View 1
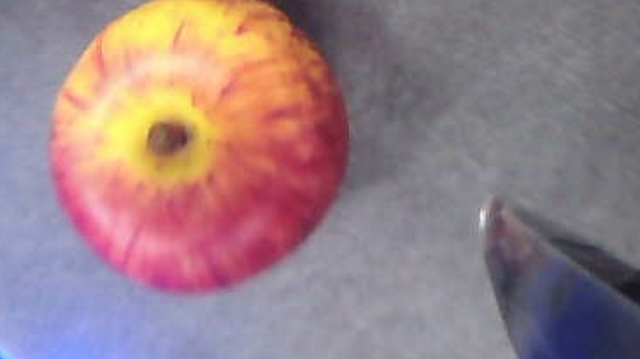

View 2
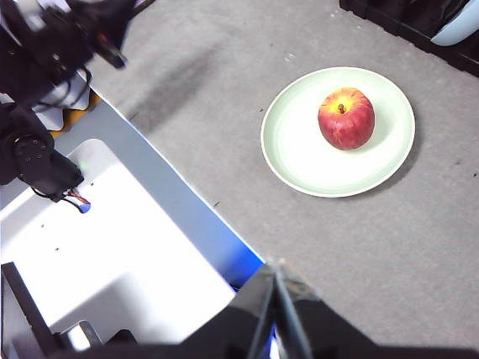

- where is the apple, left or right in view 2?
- right
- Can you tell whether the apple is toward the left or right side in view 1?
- left
